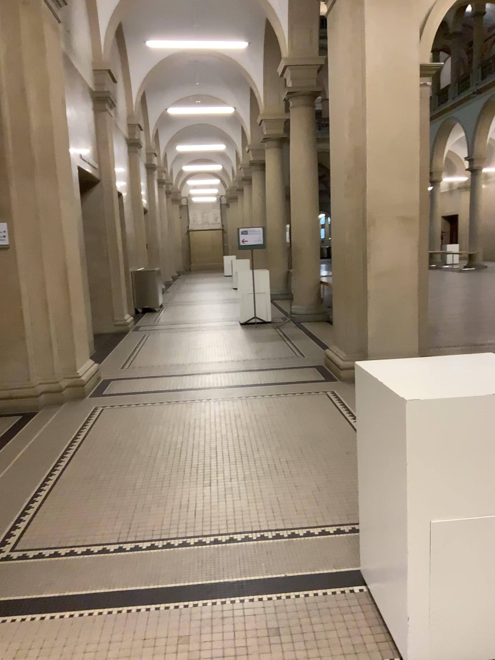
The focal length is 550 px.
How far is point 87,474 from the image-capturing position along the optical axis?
147 inches

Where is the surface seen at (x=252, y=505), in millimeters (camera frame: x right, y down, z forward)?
(24, 1026, 3191)

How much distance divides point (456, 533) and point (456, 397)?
473 mm

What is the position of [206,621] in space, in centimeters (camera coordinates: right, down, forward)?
(-17, 119, 223)

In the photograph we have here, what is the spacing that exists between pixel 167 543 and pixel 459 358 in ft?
5.59

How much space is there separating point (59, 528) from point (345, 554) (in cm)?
155

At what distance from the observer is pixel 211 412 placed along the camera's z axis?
195 inches

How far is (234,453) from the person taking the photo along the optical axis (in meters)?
3.98

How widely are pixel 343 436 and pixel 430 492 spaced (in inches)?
98.5

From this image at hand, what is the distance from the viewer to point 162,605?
2.34 metres

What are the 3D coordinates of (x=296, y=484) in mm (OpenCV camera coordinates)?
(300, 980, 3447)

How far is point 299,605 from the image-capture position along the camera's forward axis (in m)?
2.30

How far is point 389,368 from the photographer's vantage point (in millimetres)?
2176

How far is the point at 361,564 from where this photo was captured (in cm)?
237

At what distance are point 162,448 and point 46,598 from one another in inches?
69.0

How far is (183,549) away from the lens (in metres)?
2.77

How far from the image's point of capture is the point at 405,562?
187cm
